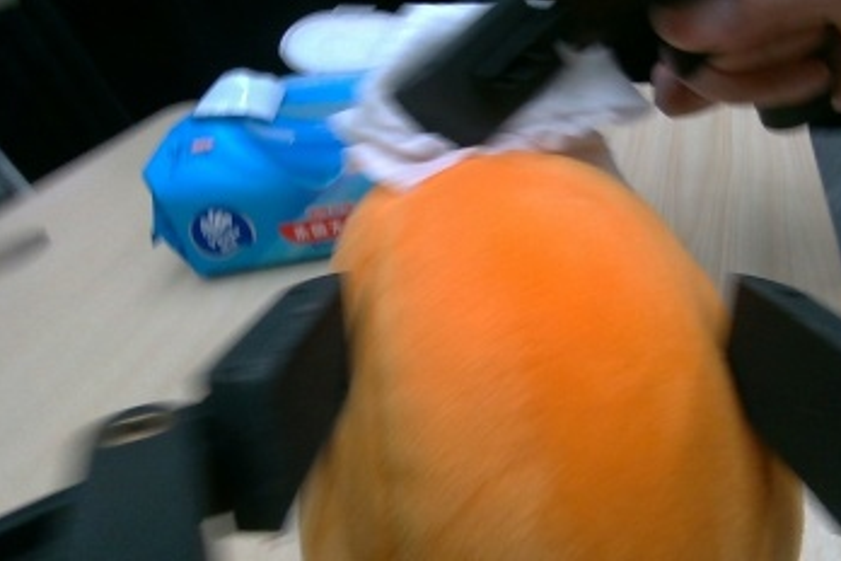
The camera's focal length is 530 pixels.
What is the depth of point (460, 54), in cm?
11.7
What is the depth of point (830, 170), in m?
1.380
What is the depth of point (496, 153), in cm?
12.4
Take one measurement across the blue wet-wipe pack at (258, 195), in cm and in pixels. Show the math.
Real size ≈ 10.7 cm
Endpoints: (246, 82), (267, 267)
Size in pixels = √((267 − 246)² + (267 − 82)²) = 186 px
